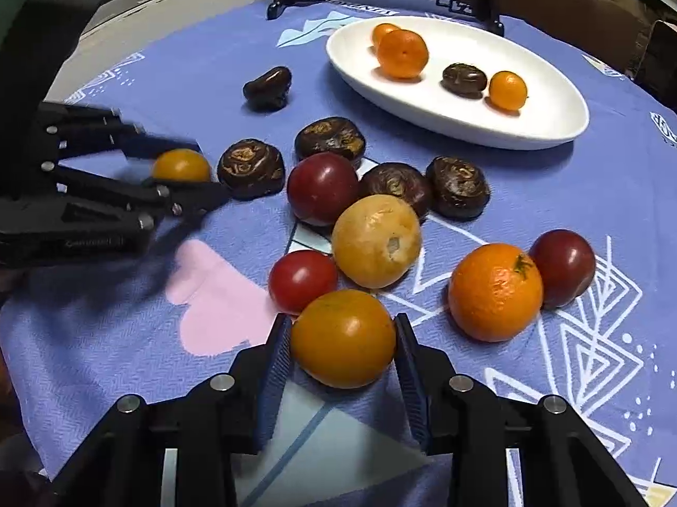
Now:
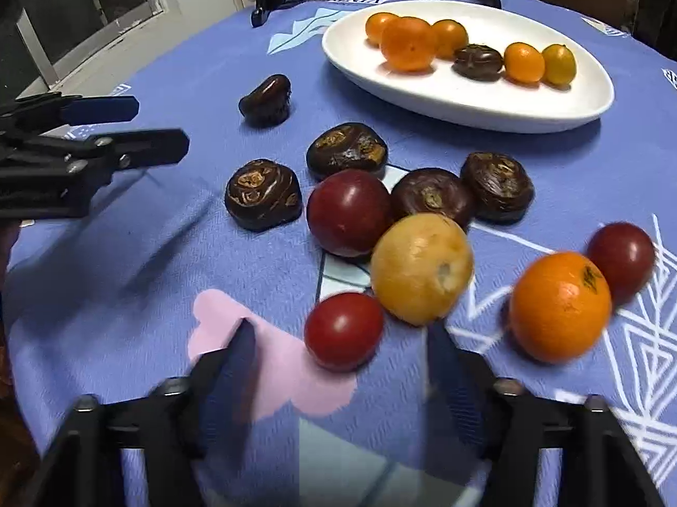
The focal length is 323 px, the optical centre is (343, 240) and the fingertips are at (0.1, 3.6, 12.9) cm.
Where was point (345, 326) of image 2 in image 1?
[303, 279]
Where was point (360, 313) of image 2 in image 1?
[318, 273]
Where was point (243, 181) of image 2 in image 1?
[235, 155]
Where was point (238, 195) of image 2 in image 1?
[231, 166]
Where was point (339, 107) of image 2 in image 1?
[331, 103]
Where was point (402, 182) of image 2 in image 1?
[372, 171]
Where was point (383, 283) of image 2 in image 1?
[340, 247]
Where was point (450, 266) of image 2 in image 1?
[399, 240]
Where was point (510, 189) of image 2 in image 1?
[466, 190]
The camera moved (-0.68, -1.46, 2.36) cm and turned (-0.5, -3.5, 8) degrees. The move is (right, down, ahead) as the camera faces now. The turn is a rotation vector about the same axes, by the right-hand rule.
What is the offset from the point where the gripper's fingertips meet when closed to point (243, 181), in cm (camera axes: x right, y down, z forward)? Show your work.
In image 1: (235, 155)
Lens distortion: too large to triangulate
Depth ≈ 16.3 cm
Right of the camera ≈ -5.3 cm
Down from the camera ≈ -3.1 cm
Offset = (right, down, depth) - fingertips = (-5.3, -3.1, 16.3) - (0.1, 3.6, 12.9) = (-5.4, -6.7, 3.4) cm
Between the fingers? no
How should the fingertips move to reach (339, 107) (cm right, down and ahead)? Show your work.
In image 1: (331, 103)
Lens distortion: small
With the camera's turn undone = (331, 103) rotated by (0.5, 3.5, -8) degrees = (331, 102)
Parallax in x = 331 - 339 = -8 px, too small to triangulate
Depth ≈ 22.6 cm
Right of the camera ≈ -0.3 cm
Down from the camera ≈ -9.9 cm
Offset = (right, down, depth) - fingertips = (-0.3, -9.9, 22.6) - (0.1, 3.6, 12.9) = (-0.4, -13.5, 9.7) cm
Between the fingers? no
